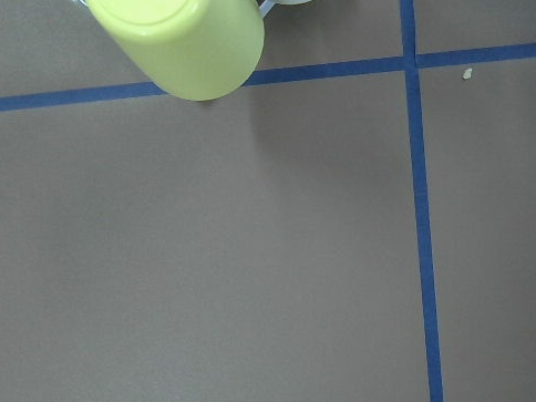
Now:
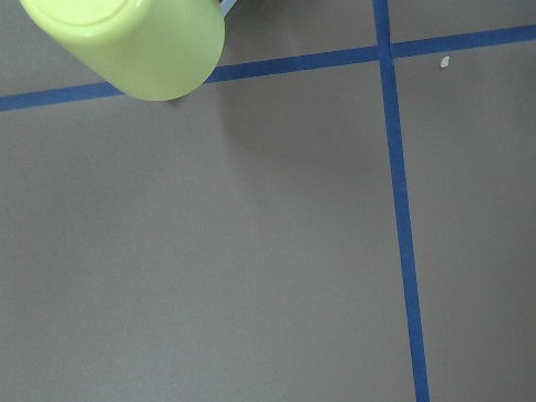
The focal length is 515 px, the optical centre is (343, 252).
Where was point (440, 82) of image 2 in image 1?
[462, 92]
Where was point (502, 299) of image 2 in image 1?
[516, 303]
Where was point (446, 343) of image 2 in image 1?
[461, 345]
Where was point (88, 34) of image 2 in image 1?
[144, 34]
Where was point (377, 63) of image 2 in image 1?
[402, 73]
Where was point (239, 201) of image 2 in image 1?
[265, 200]
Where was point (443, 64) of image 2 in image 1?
[466, 76]
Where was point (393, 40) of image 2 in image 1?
[419, 51]
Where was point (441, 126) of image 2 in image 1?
[462, 135]
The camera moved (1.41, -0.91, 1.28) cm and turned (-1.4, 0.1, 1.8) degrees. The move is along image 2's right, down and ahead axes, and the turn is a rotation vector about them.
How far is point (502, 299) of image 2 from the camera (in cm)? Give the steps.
In image 1: (516, 303)
Lens distortion: small
Corrected for the turn = (516, 303) rotated by (1.4, -0.1, -1.8) degrees = (516, 285)
Parallax in x = 516 − 502 = 14 px
Pixels from centre = 516 − 343 = 173 px
Depth = (focal length × move right − pixels from centre × move ahead) / parallax = (515 × 1.41 − 173 × 1.28) / 14 = (726.15 − 221.44) / 14 = 504.71 / 14 = 36.1 cm
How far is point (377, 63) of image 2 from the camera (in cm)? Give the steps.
In image 1: (402, 73)
Lens distortion: small
Corrected for the turn = (402, 73) rotated by (1.4, -0.1, -1.8) degrees = (396, 57)
Parallax in x = 396 − 377 = 19 px
Pixels from centre = 396 − 343 = 53 px
Depth = (focal length × move right − pixels from centre × move ahead) / parallax = (515 × 1.41 − 53 × 1.28) / 19 = (726.15 − 67.84) / 19 = 658.31 / 19 = 34.6 cm
